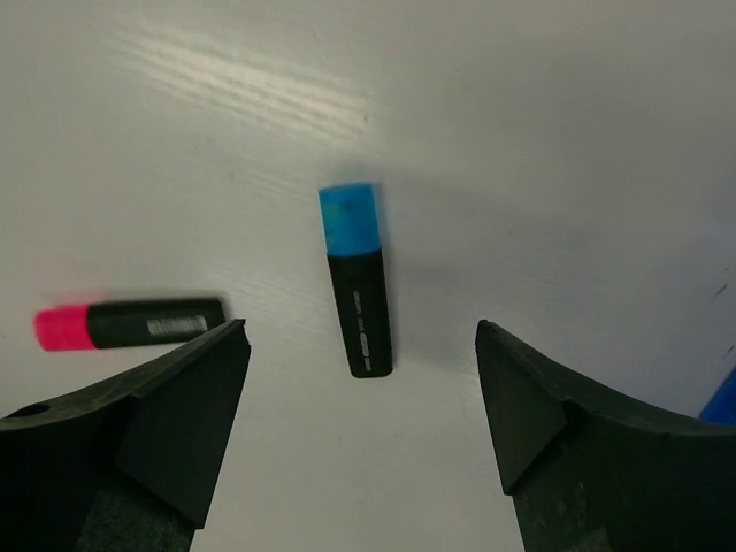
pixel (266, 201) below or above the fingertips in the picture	above
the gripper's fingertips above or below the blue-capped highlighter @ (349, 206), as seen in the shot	below
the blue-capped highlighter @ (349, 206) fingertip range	3.2 inches
